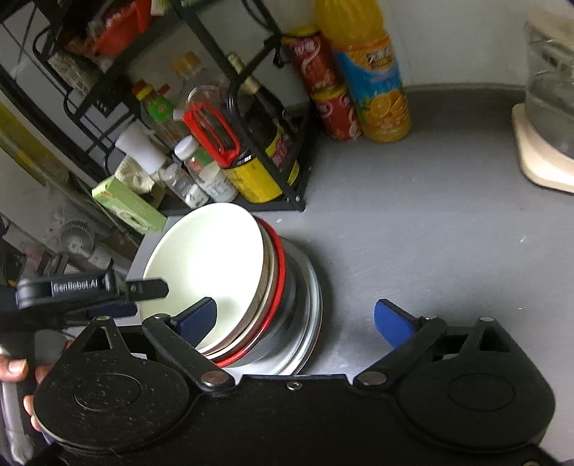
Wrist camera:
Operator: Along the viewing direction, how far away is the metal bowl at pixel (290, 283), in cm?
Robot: Estimated at 23.6 centimeters.
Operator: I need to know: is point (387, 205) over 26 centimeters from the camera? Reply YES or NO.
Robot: YES
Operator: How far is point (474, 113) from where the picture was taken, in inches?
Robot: Maybe 13.0 inches.
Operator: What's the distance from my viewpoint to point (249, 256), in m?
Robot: Roughly 0.225 meters.
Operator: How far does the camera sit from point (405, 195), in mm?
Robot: About 326 millimeters from the camera.
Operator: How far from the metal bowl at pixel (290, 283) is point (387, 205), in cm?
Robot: That's roughly 17.7 centimeters.
